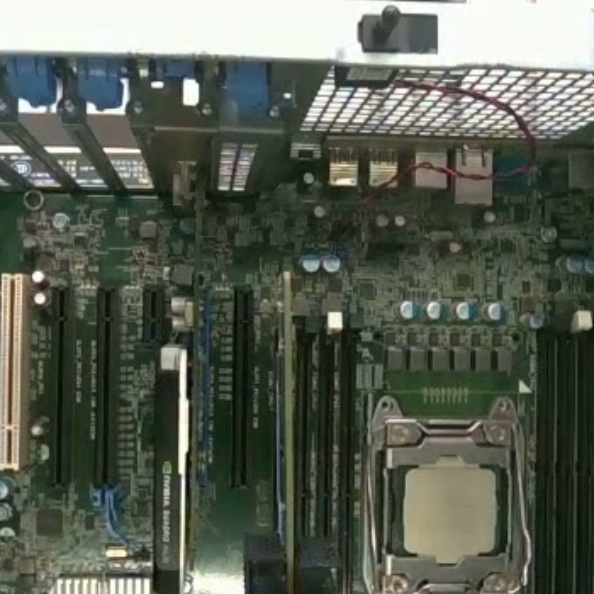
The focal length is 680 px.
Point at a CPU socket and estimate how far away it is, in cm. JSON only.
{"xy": [447, 523], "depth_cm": 30.6}
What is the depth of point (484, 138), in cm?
28.1
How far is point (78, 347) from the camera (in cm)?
30.5
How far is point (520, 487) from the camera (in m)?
0.311
